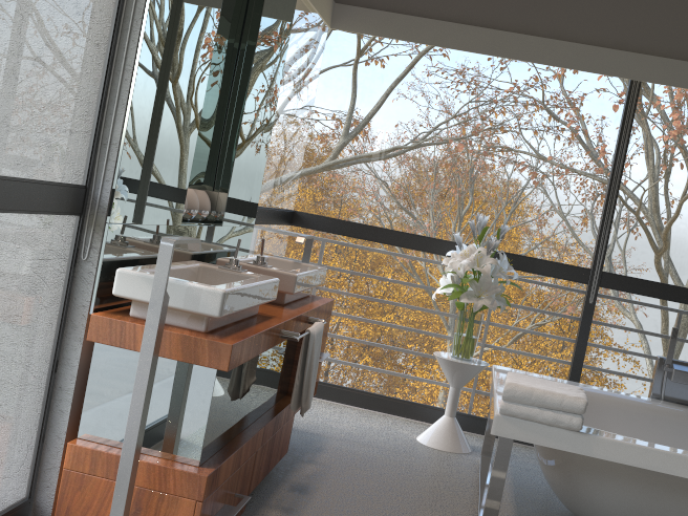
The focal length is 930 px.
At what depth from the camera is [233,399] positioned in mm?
3113

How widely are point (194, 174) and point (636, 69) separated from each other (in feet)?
8.82

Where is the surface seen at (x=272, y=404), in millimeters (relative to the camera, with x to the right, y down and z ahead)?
(-293, 596, 3801)

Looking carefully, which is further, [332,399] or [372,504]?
[332,399]

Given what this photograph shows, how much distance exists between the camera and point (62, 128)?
539 centimetres

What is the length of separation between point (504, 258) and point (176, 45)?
8.12ft

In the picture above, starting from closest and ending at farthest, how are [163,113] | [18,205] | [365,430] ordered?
[18,205]
[163,113]
[365,430]

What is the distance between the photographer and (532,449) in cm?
534

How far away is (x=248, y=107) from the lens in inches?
159

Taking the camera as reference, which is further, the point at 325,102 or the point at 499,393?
the point at 325,102

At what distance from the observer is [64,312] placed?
2.86 metres

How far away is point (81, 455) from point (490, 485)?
61.5 inches

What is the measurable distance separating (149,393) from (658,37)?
150 inches

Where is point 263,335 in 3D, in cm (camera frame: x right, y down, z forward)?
(-27, 26, 315)

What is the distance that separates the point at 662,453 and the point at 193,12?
2.33 meters

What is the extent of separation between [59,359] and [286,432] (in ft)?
4.42

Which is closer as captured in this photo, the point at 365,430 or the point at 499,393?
the point at 499,393

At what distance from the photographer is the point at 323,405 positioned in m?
5.45

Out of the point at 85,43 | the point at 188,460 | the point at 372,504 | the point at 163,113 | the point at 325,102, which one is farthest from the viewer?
the point at 325,102

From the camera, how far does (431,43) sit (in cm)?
540

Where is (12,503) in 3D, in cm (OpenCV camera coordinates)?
(-166, 123, 470)

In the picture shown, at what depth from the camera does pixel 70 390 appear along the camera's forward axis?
2.89 metres

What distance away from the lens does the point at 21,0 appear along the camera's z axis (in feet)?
17.8
